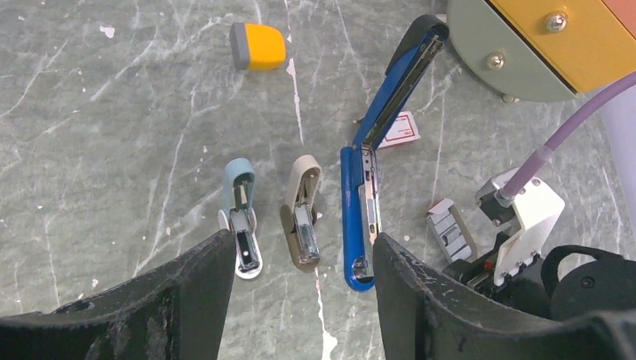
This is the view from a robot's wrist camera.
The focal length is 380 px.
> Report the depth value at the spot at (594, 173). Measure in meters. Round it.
0.63 meters.
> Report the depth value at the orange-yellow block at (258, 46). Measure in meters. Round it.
0.39 meters.
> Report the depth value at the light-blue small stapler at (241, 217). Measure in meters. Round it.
0.34 meters.
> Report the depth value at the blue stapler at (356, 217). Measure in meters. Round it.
0.40 meters.
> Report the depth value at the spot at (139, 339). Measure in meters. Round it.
0.07 meters.
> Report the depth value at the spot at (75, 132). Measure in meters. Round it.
0.32 meters.
